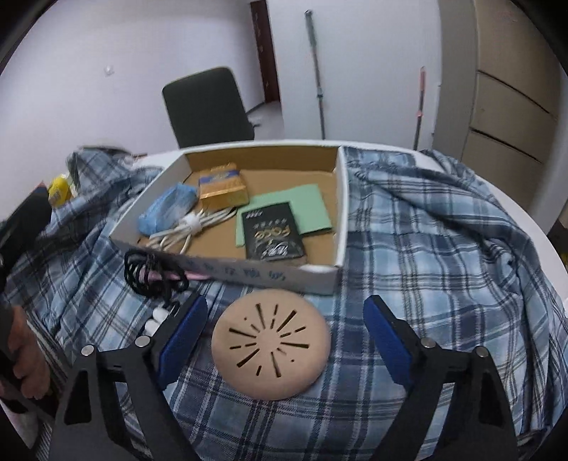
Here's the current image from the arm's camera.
measured depth of the cardboard tray at (227, 271) - 6.6 in
the plaid shirt at (443, 248) observed depth - 7.1 in
the spot at (436, 321) distance from lens - 5.3 in
